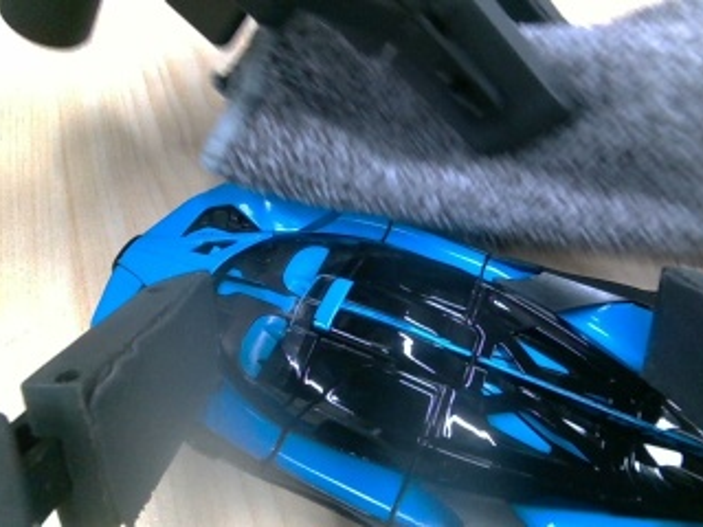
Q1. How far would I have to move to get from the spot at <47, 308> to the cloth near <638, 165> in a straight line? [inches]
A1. Around 6.1 inches

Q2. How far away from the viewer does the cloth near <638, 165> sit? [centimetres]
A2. Around 9.8 centimetres

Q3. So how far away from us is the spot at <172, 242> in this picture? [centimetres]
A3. Around 11.9 centimetres

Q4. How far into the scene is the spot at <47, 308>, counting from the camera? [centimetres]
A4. Around 13.8 centimetres

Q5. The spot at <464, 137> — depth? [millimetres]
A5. Around 105 millimetres

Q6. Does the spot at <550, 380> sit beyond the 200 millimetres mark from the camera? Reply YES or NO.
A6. NO

